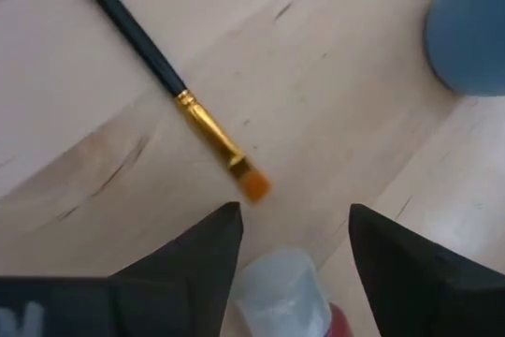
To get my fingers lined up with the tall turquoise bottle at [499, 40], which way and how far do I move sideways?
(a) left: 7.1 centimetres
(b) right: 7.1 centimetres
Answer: b
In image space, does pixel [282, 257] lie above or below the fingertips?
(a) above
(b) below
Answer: b
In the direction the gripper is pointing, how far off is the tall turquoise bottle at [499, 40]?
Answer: 2.0 centimetres
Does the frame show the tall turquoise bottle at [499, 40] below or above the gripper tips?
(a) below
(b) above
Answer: b
